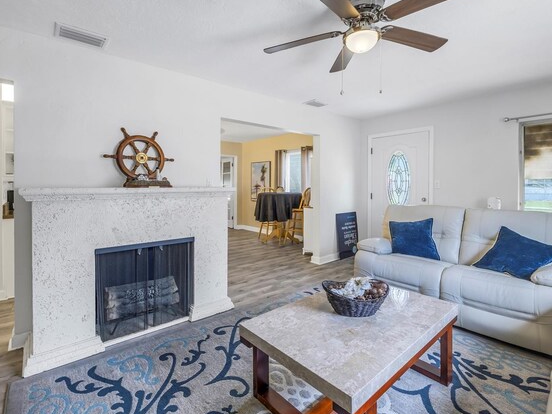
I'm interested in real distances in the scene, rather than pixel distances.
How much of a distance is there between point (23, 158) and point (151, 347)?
67.3 inches

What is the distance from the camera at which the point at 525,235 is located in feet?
8.78

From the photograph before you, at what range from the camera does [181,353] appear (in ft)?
7.01

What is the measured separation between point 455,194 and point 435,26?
2.70m

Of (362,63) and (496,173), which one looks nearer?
(362,63)

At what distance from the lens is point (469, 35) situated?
232 centimetres

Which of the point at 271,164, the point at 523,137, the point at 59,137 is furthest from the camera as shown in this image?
the point at 271,164

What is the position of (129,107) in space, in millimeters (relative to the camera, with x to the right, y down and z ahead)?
(-1318, -893, 2580)

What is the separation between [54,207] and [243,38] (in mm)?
1873

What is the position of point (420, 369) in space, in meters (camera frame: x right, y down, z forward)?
(0.92, 1.04, 1.93)

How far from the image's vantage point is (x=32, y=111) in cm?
213

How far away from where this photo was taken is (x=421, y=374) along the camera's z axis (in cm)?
192

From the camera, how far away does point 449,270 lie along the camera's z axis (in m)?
2.63

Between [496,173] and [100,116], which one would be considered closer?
[100,116]

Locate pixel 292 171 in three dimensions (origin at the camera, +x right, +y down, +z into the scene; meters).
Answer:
(0.38, -0.86, 7.09)

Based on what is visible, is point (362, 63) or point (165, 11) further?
point (362, 63)

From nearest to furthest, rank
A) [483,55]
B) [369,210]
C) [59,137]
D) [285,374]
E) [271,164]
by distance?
[285,374] → [59,137] → [483,55] → [369,210] → [271,164]

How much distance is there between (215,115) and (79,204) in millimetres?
1665

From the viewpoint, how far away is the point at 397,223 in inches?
131

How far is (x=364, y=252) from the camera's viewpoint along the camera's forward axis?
328cm

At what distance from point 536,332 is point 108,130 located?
363 centimetres

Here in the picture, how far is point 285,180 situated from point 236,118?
3.76 m

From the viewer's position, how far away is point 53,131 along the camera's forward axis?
87.2 inches
